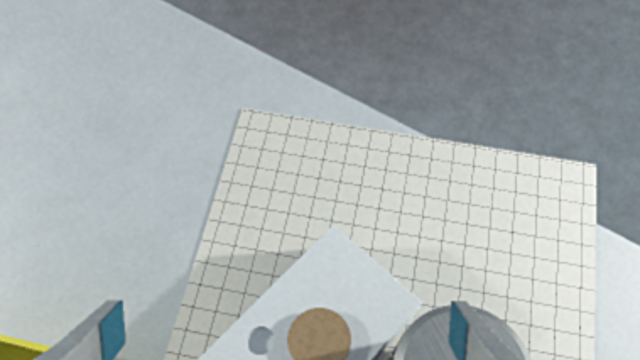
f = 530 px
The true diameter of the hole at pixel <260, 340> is 1.8 cm.
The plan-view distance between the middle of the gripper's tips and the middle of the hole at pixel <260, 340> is 3.9 cm.
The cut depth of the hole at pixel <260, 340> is 0.7 cm.
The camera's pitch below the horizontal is 63 degrees.
